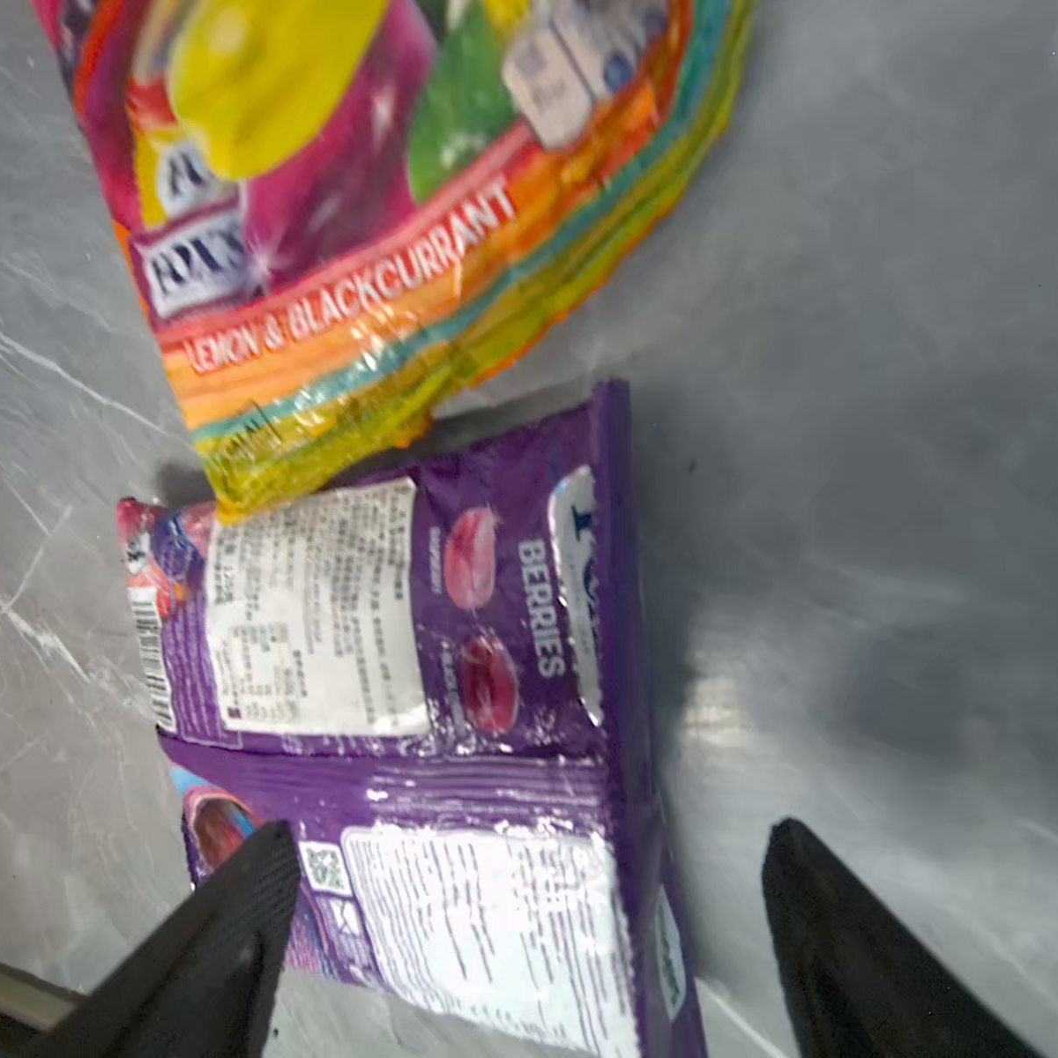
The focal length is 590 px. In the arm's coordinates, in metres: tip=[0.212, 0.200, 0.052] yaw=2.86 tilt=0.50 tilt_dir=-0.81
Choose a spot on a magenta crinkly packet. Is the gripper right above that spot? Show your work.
Magenta crinkly packet: pixel (392, 641)
Where the gripper would land: (565, 804)
Error right in the picture ≈ -0.038 m
Error up in the picture ≈ 0.022 m
Picture right, in the arm's axes = (cos(yaw), sin(yaw)) = (cos(2.86), sin(2.86)) = (-0.961, 0.278)
Picture up, in the arm's axes = (-sin(yaw), cos(yaw)) = (-0.278, -0.961)
Move = error right * picture right + error up * picture up = -0.038 * (-0.961, 0.278) + 0.022 * (-0.278, -0.961) = (0.030, -0.032) m
Target = tip + move = (0.212, 0.200) + (0.030, -0.032) = (0.242, 0.168) m
Length of the move = sqrt(0.030^2 + (-0.032)^2) = 0.044 m
Lined up (within 0.02 m)? 0.044 >= 0.02, so no
